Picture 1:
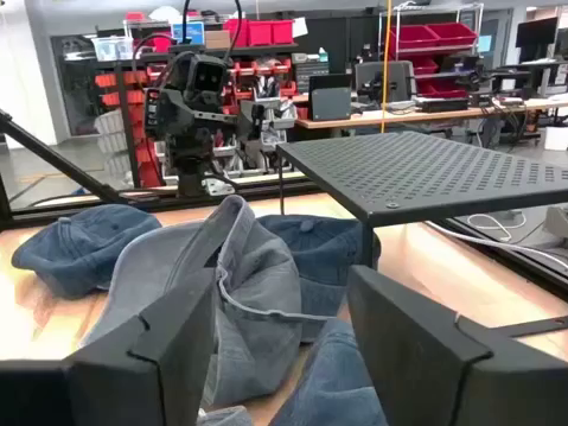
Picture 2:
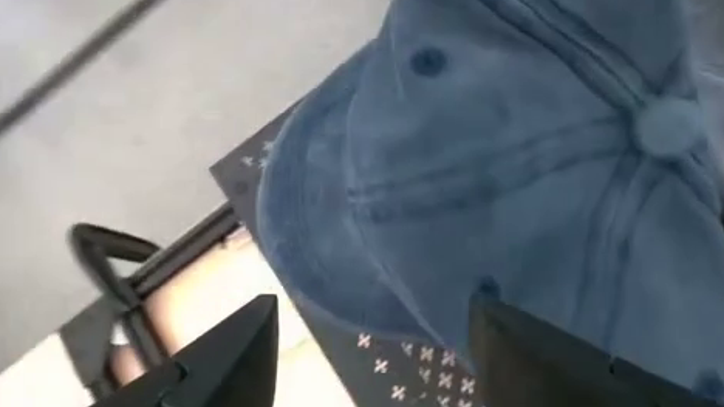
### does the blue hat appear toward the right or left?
right

